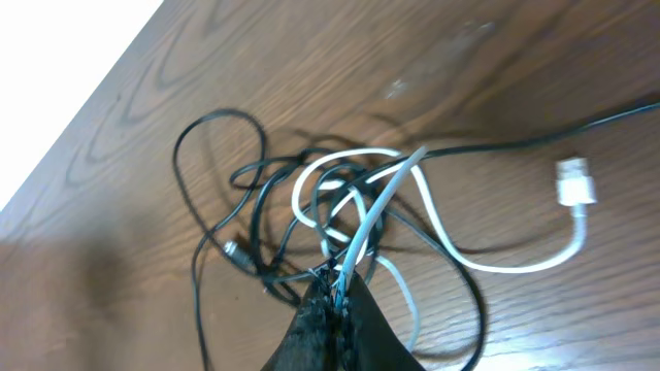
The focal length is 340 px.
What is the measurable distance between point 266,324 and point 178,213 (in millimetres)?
168

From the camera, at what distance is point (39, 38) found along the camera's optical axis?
0.447 metres

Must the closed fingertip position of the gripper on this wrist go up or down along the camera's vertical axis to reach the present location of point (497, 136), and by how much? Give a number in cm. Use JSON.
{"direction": "up", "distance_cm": 6.5}

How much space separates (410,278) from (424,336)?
0.127 feet

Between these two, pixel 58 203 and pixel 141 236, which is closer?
pixel 141 236

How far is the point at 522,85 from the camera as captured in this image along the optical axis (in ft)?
0.674

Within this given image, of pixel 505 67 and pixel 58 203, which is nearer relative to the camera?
pixel 505 67

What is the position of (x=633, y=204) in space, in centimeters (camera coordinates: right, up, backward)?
(16.1, -1.1, -17.4)

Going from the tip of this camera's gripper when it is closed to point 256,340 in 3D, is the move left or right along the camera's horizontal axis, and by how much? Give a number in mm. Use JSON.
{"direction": "left", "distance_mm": 65}

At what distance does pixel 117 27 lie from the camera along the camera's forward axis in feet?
1.496

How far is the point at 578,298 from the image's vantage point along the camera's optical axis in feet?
0.601

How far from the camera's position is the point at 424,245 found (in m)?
0.230

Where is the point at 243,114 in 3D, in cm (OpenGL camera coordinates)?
(-8.3, 6.9, -33.6)

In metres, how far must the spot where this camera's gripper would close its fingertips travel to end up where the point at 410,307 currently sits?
0.158

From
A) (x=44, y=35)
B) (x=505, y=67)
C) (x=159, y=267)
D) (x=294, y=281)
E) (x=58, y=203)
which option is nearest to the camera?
(x=505, y=67)

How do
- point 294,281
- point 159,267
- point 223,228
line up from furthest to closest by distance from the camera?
point 159,267 → point 223,228 → point 294,281

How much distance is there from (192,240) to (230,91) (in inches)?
6.54

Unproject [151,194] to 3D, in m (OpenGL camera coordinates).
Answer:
(-0.219, -0.013, -0.415)

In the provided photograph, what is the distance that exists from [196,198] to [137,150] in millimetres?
144

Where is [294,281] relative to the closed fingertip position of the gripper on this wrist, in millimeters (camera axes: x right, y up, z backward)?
(-28, -49, -191)

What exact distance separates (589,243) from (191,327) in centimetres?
35.8

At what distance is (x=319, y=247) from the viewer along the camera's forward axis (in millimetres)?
276

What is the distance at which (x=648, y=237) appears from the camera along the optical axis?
170 mm

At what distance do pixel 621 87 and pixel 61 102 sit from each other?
2.284ft

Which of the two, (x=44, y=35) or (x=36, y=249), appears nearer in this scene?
(x=44, y=35)

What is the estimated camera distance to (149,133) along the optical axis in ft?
1.406

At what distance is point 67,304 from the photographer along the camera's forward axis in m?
0.517
